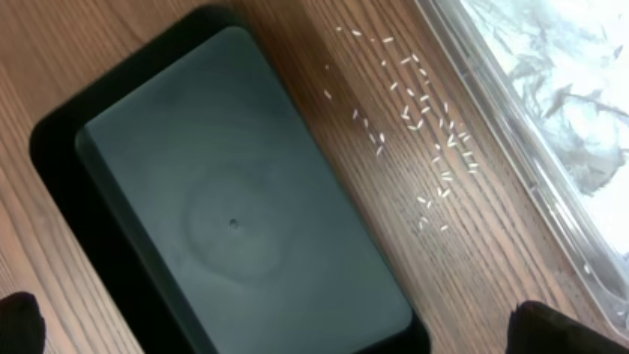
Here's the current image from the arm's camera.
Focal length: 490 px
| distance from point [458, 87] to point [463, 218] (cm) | 9 |
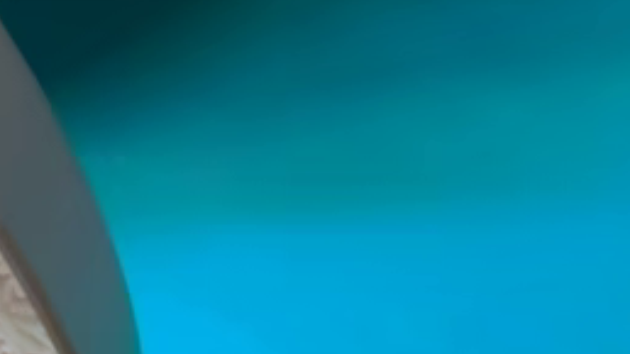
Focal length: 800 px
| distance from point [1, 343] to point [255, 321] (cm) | 11 |
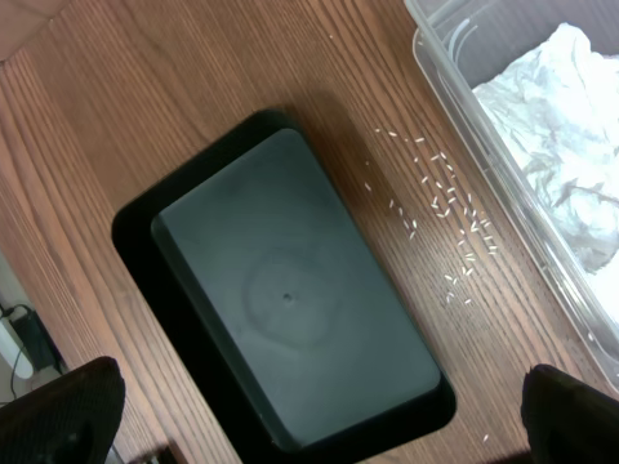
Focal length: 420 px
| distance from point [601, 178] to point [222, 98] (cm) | 29 |
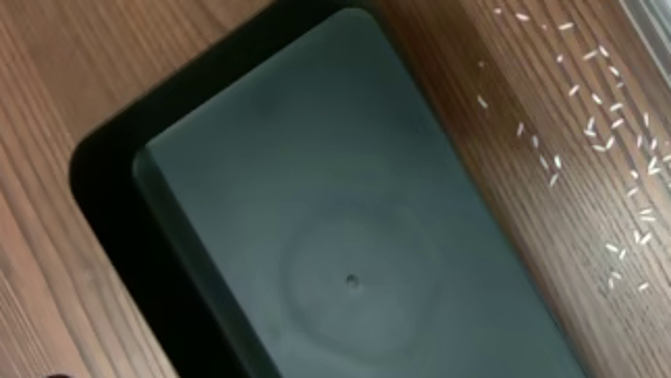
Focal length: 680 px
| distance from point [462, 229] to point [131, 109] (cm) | 19 |
